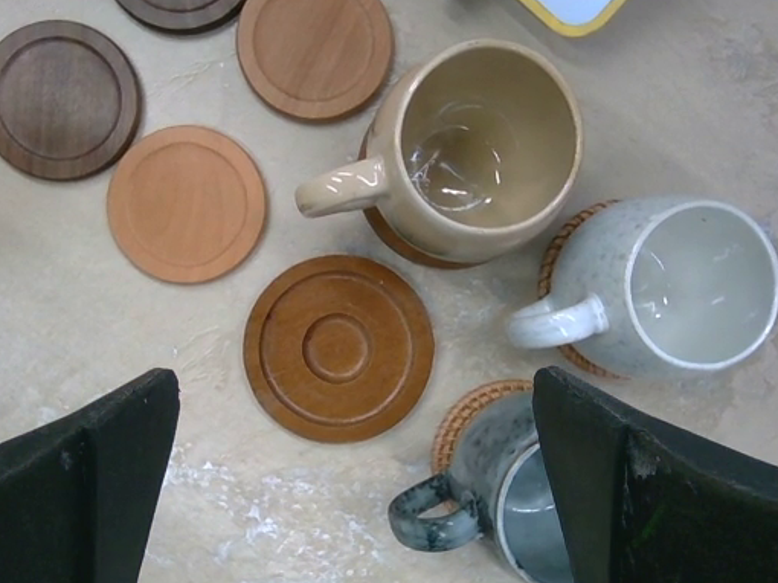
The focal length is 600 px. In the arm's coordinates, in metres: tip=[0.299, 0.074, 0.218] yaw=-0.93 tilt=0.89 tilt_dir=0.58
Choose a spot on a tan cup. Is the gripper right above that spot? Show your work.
Tan cup: at (469, 168)
Going straight down, the gripper lands at: (336, 339)
Error right in the picture ≈ 0.077 m
Error up in the picture ≈ 0.098 m
Picture right, in the arm's axes = (cos(yaw), sin(yaw)) = (cos(-0.93), sin(-0.93)) = (0.598, -0.802)
Picture up, in the arm's axes = (-sin(yaw), cos(yaw)) = (0.802, 0.598)
Move = error right × picture right + error up × picture up = 0.077 × (0.598, -0.802) + 0.098 × (0.802, 0.598) = (0.125, -0.003) m
Goal = tip + move = (0.299, 0.074) + (0.125, -0.003) = (0.424, 0.071) m
Distance to move = √(0.125² + (-0.003)²) = 0.125 m
Lined up (within 0.02 m)? 0.125 ≥ 0.02, so no
